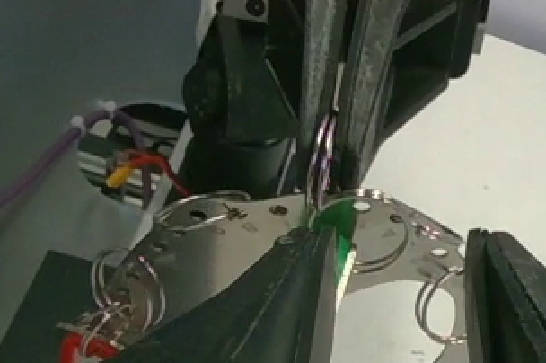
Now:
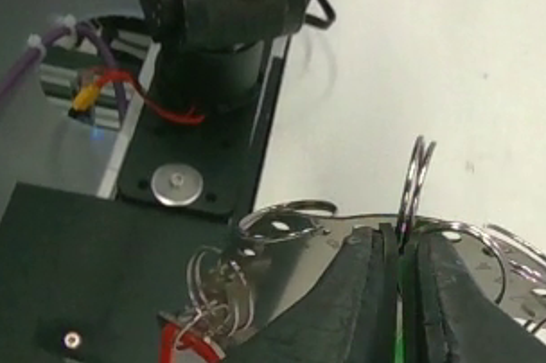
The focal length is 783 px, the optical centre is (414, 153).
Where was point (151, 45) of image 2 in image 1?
[182, 134]
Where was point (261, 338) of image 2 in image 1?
on the gripper
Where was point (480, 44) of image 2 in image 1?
[482, 157]
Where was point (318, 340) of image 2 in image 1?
on the gripper
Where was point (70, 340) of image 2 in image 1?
out of view
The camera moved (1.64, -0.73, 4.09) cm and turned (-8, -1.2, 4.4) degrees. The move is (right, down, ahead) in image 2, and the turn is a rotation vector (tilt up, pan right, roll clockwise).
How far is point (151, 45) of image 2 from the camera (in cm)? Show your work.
In image 1: (182, 134)
Lens distortion: small
Without the rotation = (182, 134) rotated by (8, 1.2, -4.4) degrees = (192, 42)
Shift in x = 192 - 151 = 41 px
Pixels from centre = 192 - 414 = -222 px
Depth = (focal length · move right - pixels from centre · move ahead) / shift = (783 · 1.64 - (-222) · 4.09) / 41 = (1284.12 - (-907.98)) / 41 = 2192.1 / 41 = 53.5 cm
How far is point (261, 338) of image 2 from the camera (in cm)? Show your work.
In image 1: it moves with the camera, so can't triangulate
Estimated depth ≈ 9.2 cm
